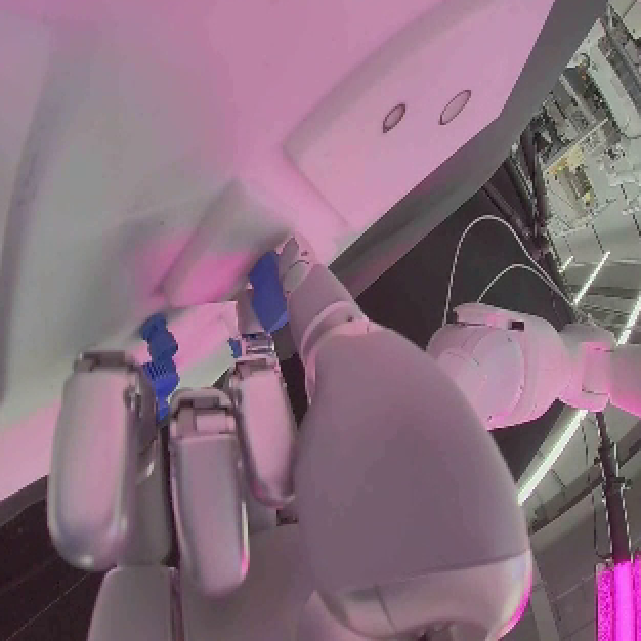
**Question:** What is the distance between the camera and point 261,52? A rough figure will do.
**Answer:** About 6cm.

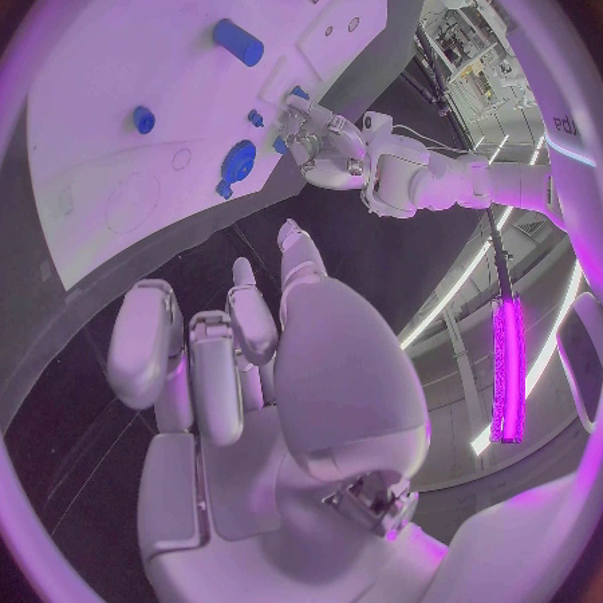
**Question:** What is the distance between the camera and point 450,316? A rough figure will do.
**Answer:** About 204cm.

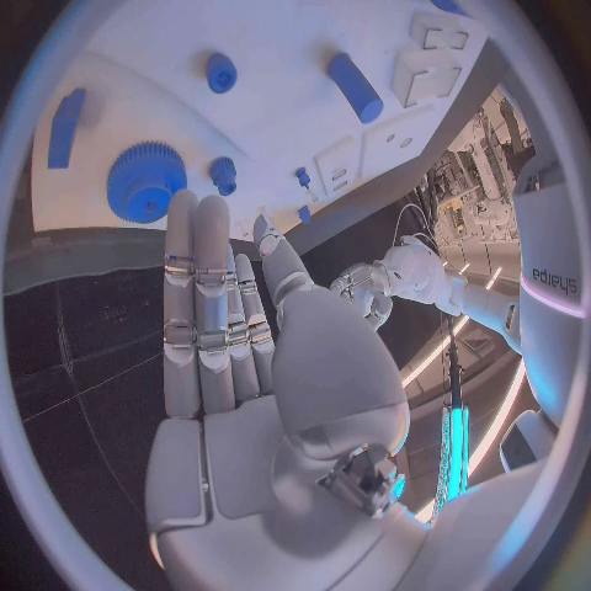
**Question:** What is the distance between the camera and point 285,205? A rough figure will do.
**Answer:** About 25cm.

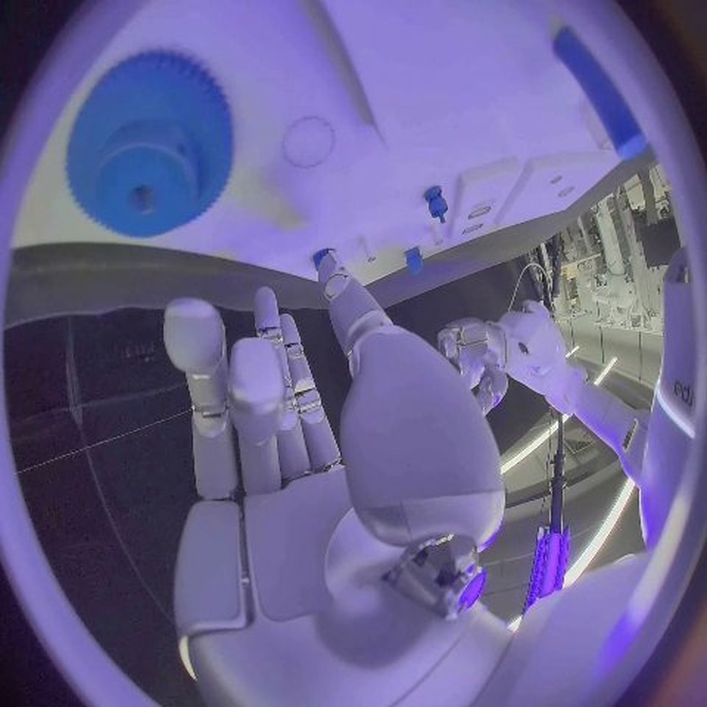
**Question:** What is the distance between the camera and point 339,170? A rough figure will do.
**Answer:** About 9cm.

